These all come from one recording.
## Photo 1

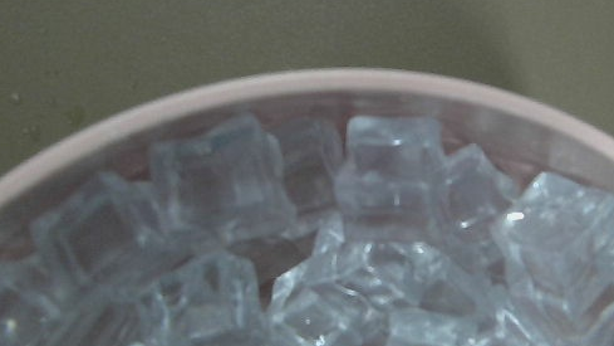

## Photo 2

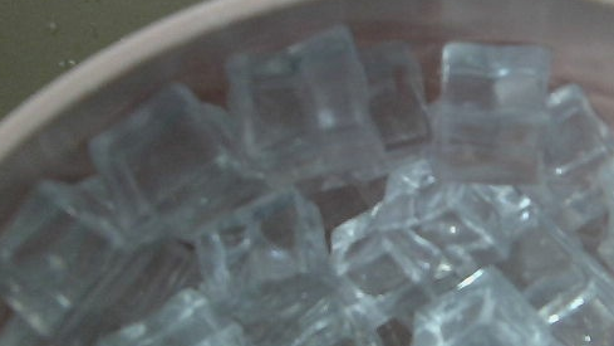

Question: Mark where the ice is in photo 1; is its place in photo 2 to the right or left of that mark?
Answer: right

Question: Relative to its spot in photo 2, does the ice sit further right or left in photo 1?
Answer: left

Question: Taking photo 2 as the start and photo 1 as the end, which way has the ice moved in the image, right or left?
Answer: left

